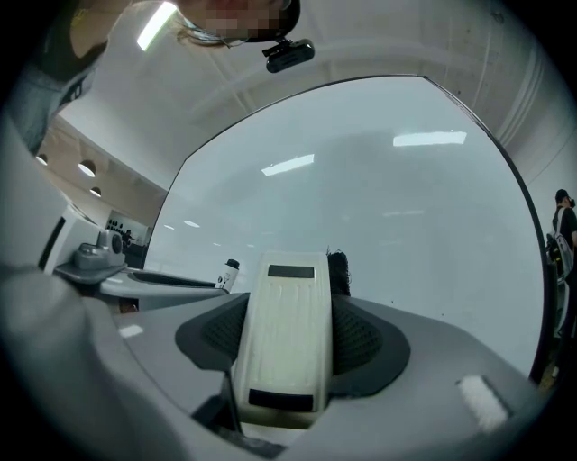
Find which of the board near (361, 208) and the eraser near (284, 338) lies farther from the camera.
The board is deeper.
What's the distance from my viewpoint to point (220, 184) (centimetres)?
About 33.4 cm.
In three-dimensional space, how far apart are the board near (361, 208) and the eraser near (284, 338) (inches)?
They're about 6.0 in apart.
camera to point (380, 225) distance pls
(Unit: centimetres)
13.5 cm from the camera.
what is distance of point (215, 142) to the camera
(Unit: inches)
About 21.0 in from the camera.
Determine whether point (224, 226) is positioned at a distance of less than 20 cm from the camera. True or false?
false
